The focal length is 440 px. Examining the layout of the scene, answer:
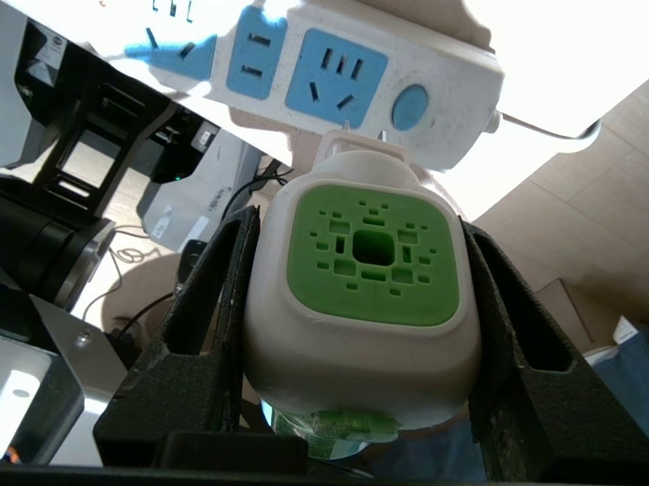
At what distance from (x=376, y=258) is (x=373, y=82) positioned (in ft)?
0.403

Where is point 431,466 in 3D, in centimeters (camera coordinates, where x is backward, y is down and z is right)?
(-130.1, 66.7, 31.9)

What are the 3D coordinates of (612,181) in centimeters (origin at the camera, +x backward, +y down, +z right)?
(-115.6, -16.3, 75.7)

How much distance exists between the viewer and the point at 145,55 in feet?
0.657

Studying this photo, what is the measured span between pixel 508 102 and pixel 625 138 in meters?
1.114

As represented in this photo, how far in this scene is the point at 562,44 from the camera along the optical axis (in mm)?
200

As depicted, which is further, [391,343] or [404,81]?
[404,81]

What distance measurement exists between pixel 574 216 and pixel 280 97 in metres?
1.234

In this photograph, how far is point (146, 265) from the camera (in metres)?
1.254

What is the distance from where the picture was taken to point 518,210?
47.40 inches

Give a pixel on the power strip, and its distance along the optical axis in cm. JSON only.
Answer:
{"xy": [329, 74], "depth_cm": 19.0}

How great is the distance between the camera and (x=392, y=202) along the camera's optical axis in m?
0.096

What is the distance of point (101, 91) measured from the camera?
2.323 ft

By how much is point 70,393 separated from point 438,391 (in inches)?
11.46

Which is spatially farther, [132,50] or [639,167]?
[639,167]

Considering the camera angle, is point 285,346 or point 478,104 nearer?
point 285,346

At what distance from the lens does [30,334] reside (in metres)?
0.298

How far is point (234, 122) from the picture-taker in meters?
0.240
